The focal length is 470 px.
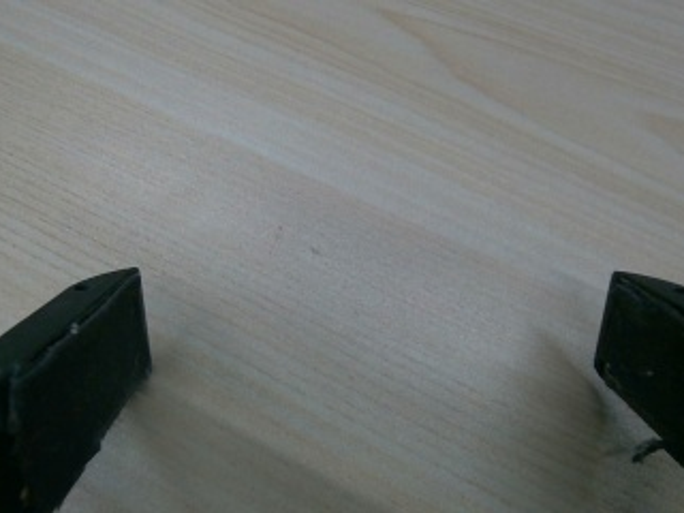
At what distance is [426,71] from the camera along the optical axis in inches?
5.58

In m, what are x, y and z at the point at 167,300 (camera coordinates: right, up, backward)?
(-0.040, -0.010, -0.104)

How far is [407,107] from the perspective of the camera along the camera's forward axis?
5.31 inches

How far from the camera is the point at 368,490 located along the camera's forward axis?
0.297 ft

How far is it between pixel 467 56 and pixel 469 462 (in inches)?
4.63

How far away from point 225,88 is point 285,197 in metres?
0.041

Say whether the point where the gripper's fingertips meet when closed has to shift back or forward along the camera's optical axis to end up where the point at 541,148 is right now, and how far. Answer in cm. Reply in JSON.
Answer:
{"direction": "forward", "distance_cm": 2.0}

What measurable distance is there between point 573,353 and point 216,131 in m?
0.105

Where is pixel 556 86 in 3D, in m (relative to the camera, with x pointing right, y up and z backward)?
(0.066, 0.052, -0.143)

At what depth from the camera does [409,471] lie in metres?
0.093

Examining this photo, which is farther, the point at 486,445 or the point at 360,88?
the point at 360,88

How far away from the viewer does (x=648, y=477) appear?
0.314ft

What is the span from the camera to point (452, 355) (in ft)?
0.341

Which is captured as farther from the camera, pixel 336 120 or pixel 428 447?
pixel 336 120

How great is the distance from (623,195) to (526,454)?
0.075 meters

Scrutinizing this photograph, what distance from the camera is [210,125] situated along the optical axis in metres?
0.127

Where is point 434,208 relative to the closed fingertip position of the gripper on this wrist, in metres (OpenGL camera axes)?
(0.018, 0.019, -0.008)

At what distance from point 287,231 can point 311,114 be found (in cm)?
3.8

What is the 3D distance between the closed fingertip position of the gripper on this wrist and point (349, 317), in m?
0.011

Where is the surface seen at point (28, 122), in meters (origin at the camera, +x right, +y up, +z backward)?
(-0.085, 0.036, -0.123)

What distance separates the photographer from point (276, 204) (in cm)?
11.8

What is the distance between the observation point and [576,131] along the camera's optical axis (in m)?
0.136

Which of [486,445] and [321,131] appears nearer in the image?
[486,445]

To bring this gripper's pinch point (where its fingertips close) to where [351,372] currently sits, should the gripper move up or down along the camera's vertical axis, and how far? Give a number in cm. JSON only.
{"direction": "down", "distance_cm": 1.9}

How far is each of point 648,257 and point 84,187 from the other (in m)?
0.144
